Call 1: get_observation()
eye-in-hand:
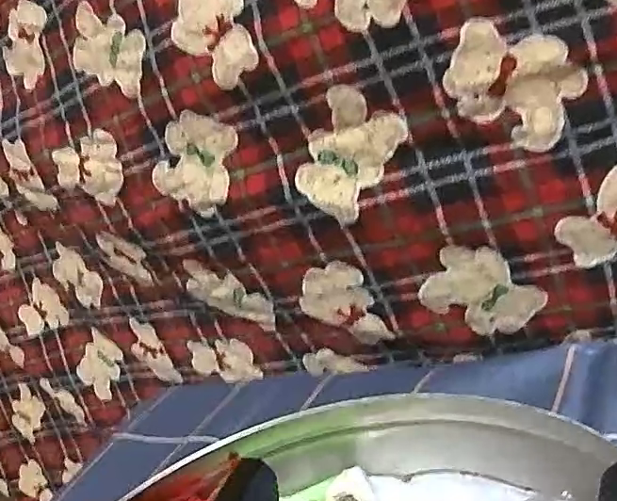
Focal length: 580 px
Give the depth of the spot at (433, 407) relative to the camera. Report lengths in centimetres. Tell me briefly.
Roughly 24.3 cm from the viewpoint.
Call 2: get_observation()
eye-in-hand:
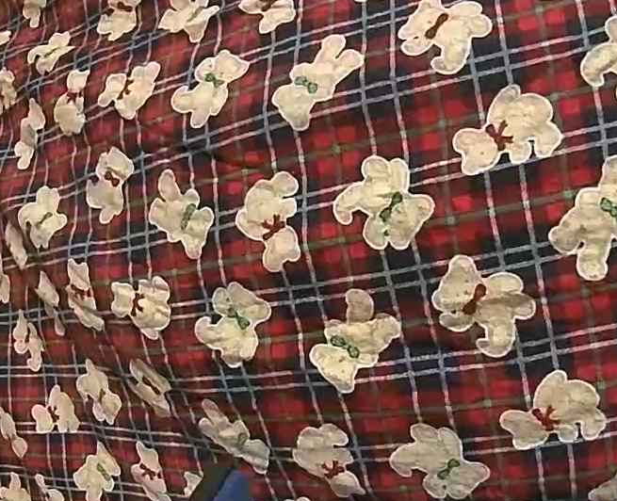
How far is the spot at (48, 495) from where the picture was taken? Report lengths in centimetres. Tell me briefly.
I'd estimate 65.4 cm.
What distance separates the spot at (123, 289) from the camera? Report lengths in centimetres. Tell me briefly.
Somewhere near 53.7 cm.
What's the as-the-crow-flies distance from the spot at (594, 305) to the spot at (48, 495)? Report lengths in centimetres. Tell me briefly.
Roughly 67.6 cm in a straight line.
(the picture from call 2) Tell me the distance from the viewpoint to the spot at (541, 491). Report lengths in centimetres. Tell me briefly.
Looks like 38.7 cm.
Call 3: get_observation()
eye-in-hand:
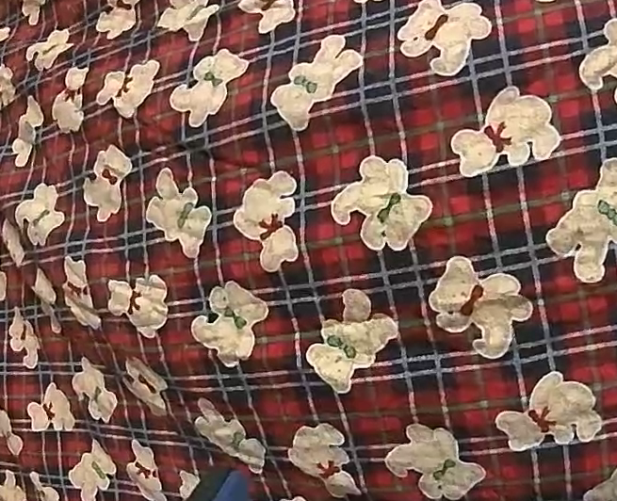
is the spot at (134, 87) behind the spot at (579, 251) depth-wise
yes
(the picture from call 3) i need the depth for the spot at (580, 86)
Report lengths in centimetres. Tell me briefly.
I'd estimate 36.2 cm.
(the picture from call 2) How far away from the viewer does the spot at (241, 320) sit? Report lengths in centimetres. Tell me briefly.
It's roughly 48.4 cm from the lens.
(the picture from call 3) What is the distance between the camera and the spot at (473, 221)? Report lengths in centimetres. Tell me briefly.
Somewhere near 39.2 cm.
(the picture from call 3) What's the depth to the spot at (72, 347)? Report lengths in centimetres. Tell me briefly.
It's roughly 63.0 cm from the lens.
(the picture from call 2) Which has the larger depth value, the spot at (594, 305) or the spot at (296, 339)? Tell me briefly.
I think the spot at (296, 339).
